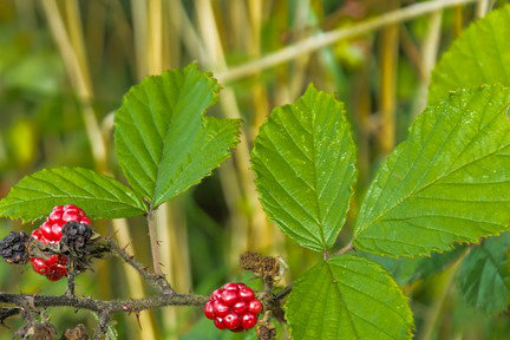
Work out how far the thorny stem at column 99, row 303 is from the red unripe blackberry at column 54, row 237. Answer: roughly 2.3 cm
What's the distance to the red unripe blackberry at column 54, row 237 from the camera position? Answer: Approximately 31.0 cm.
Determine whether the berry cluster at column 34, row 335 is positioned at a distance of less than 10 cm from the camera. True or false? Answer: False
